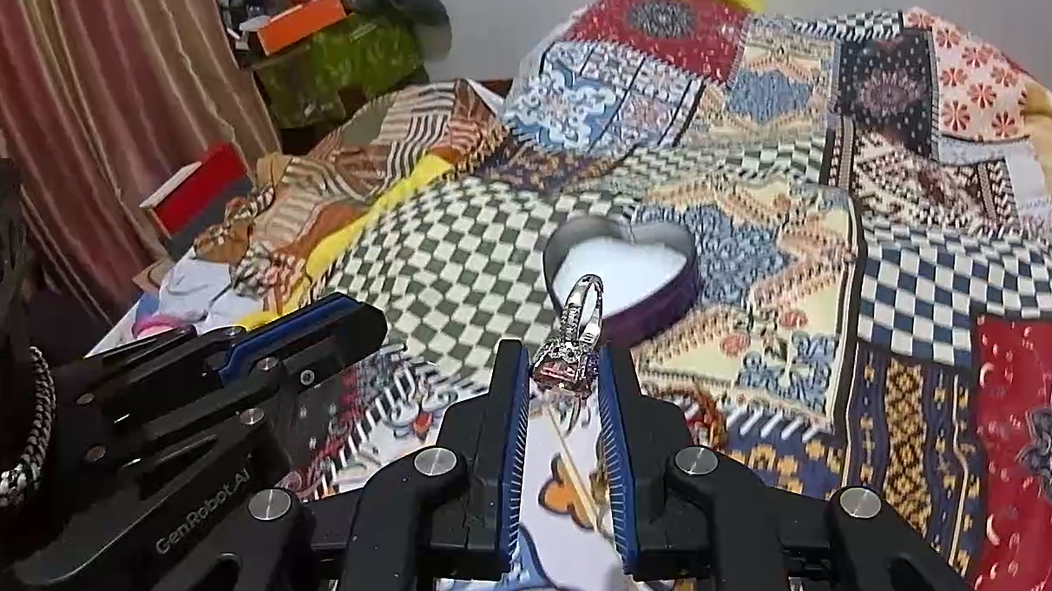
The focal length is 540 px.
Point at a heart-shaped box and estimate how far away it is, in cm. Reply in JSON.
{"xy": [624, 283], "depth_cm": 34.1}
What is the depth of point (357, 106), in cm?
132.7
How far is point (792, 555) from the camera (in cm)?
6.2
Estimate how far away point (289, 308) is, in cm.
68.7
